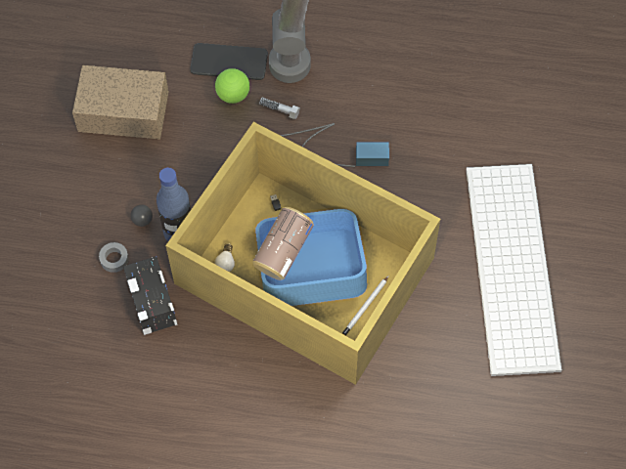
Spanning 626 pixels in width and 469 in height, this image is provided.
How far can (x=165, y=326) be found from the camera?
2.728m

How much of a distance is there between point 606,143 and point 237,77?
750mm

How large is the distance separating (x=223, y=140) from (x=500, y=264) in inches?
23.88

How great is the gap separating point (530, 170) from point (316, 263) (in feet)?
1.548

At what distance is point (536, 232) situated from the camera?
9.185 ft

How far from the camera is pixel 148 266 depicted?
271.1cm

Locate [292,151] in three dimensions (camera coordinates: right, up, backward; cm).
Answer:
(-3.7, 15.4, -271.4)

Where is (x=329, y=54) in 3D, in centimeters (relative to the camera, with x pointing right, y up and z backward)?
(3.3, 37.2, -299.9)

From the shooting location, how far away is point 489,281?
9.036ft

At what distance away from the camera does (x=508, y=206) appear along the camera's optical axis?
2824 millimetres

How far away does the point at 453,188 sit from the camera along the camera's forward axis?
2861 millimetres

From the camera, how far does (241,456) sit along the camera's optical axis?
8.611ft

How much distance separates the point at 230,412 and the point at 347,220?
0.435 m

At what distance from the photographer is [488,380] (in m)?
2.686

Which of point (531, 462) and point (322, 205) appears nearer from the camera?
point (531, 462)

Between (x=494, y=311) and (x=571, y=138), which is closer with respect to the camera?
(x=494, y=311)

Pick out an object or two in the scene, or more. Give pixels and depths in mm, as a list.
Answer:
- can (283,243): 2626 mm
